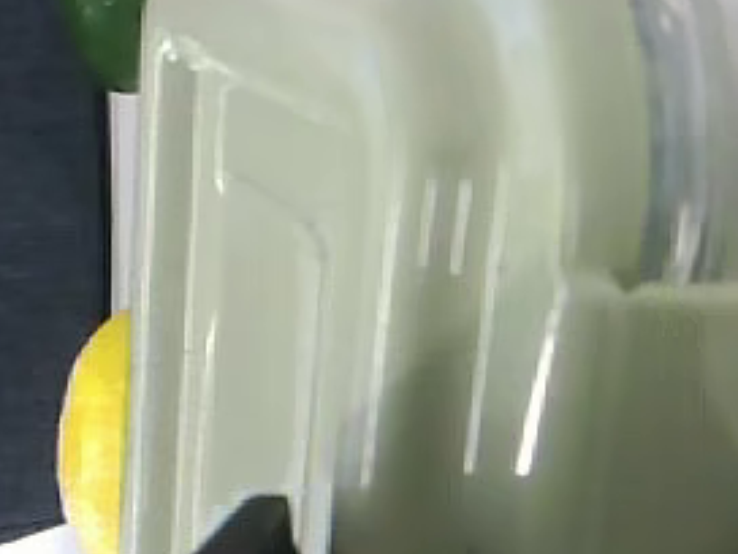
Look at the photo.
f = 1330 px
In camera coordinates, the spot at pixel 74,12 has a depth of 32.1 cm.
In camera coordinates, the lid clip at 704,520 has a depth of 9.3 cm.
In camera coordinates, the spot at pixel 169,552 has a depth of 16.2 cm.
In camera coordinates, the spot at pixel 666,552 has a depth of 9.3 cm.
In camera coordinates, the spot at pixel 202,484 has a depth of 15.1 cm.
